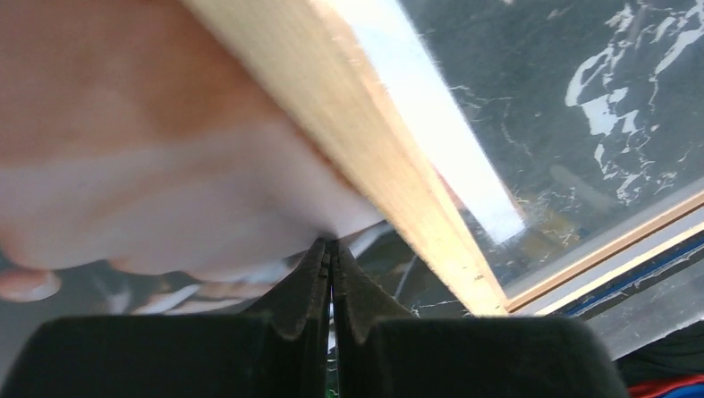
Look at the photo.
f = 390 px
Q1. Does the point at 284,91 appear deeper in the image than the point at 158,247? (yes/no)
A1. no

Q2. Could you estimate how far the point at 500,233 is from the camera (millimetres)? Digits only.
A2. 200

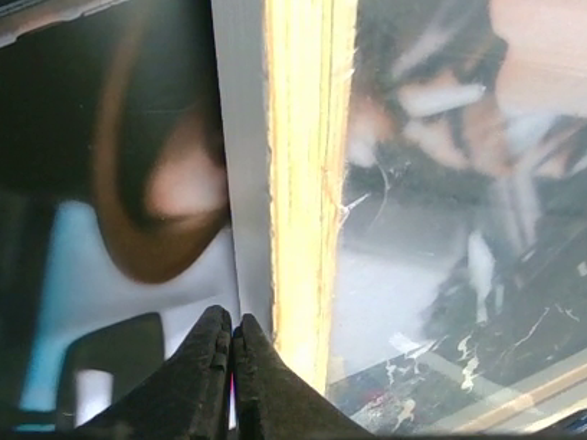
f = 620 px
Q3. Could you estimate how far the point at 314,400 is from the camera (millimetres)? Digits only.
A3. 89

